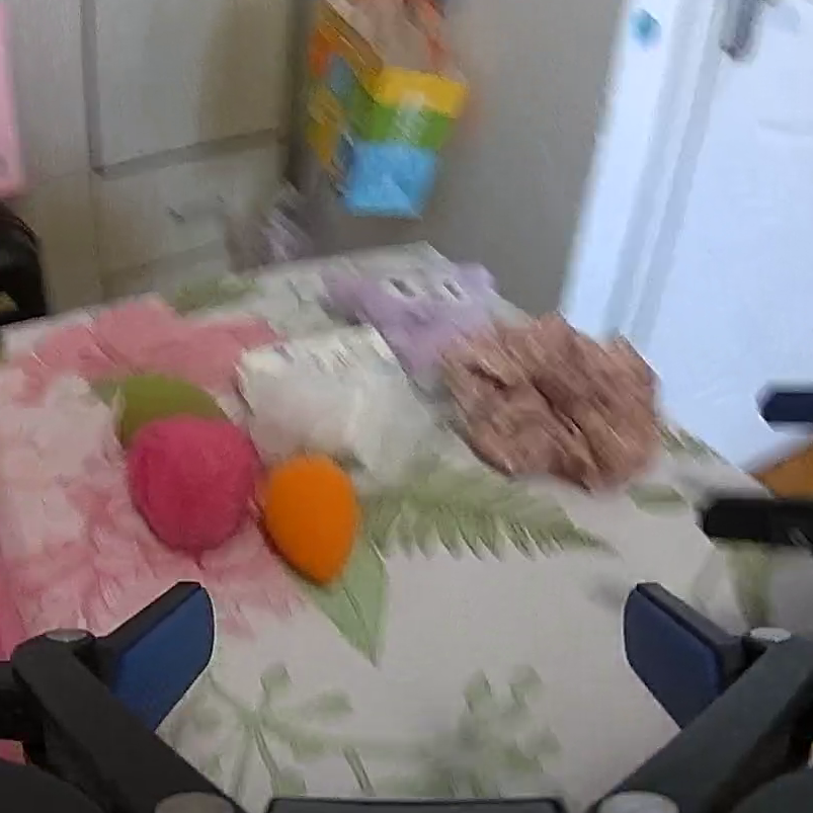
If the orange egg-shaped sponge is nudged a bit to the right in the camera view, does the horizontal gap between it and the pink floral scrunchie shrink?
yes
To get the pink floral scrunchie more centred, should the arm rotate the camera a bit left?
no
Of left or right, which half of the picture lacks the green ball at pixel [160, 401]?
right
